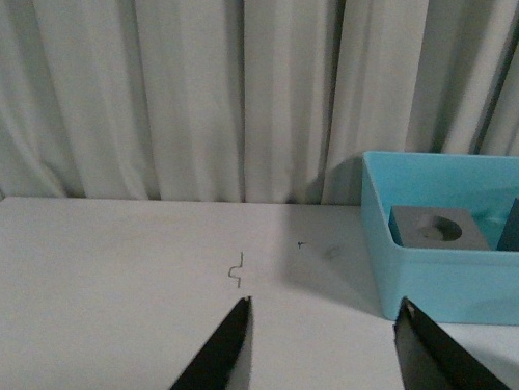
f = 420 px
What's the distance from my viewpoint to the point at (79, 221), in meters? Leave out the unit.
0.623
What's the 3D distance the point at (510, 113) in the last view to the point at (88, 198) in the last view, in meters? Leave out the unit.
0.645
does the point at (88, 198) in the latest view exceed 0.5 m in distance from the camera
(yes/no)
yes
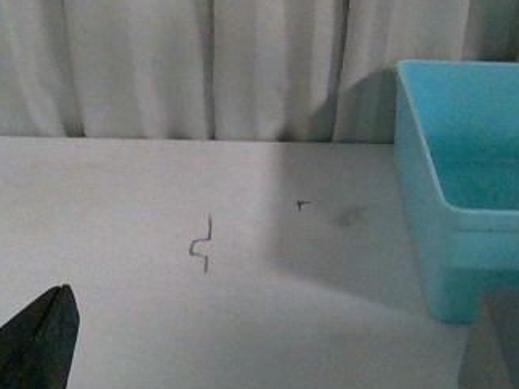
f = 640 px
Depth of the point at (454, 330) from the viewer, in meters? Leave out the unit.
0.451
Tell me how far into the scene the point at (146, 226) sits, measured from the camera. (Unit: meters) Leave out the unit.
0.547
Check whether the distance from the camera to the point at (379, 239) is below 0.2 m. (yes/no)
no
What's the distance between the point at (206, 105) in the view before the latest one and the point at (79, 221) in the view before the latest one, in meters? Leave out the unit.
0.256
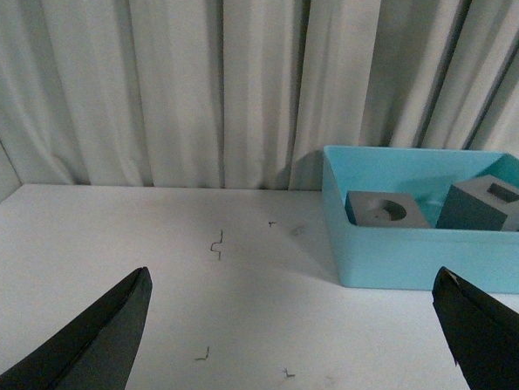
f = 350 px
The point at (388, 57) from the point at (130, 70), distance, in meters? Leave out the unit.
0.406
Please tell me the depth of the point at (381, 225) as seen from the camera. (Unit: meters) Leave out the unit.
0.441
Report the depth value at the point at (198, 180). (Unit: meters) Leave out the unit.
0.654
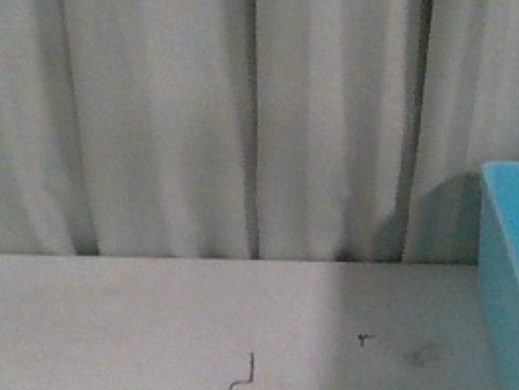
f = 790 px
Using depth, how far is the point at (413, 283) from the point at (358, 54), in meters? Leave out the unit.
0.186
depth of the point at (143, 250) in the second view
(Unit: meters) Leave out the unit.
0.523
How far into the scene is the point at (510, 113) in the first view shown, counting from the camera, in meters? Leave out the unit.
0.558
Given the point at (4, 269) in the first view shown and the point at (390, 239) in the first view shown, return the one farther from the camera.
point at (4, 269) in the first view shown
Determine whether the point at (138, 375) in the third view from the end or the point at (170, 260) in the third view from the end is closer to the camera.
point at (138, 375) in the third view from the end
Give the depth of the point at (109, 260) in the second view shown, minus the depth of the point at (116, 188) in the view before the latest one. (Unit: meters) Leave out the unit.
-0.142
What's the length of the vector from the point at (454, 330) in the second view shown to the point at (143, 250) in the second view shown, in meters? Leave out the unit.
0.246
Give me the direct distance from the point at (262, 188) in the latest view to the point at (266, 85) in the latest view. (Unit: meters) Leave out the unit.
0.087
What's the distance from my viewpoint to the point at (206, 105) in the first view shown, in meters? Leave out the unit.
0.579
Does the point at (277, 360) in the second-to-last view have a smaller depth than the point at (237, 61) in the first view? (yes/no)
yes
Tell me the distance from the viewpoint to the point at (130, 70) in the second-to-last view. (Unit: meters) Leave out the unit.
0.548
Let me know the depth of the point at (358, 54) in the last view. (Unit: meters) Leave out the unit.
0.570
